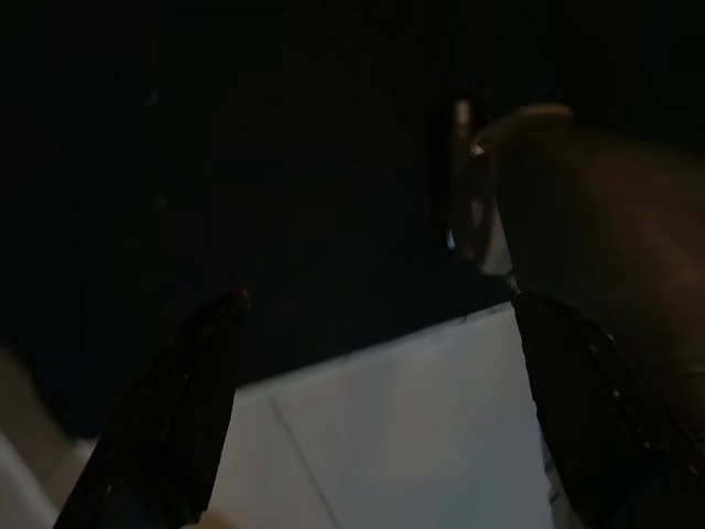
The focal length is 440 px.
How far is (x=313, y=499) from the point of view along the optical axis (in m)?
0.807

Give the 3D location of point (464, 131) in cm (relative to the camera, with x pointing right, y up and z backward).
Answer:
(13.9, 16.5, -54.1)

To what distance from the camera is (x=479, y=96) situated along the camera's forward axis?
52.8cm

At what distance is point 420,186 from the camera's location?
56.6 centimetres

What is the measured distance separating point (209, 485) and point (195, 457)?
0.012 metres

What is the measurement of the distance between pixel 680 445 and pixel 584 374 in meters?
0.017

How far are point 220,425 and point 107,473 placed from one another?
0.098 ft

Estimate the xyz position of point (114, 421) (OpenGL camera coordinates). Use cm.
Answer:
(-3.8, -2.5, -7.0)

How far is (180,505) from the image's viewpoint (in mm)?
73

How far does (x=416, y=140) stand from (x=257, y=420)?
507 mm

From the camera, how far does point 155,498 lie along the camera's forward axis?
2.74 inches

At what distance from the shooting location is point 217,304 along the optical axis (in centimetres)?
9.6

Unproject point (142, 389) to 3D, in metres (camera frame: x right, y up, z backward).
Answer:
(-0.035, -0.021, -0.074)

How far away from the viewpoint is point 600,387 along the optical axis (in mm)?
73

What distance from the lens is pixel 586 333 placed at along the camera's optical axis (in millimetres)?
81

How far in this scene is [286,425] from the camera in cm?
73.6

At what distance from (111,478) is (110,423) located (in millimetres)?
11
